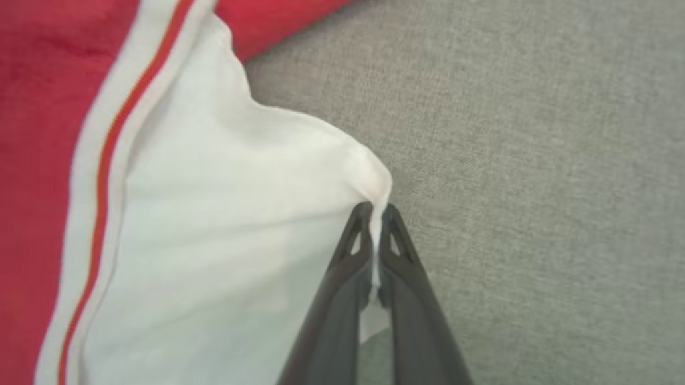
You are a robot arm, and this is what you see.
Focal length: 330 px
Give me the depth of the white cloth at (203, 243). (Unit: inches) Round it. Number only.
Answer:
5
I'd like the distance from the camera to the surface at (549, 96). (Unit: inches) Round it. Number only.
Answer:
5
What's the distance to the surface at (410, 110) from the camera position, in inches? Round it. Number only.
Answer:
5
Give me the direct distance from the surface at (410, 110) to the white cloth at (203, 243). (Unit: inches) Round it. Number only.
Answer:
3
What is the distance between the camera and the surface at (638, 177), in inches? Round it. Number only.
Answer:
5
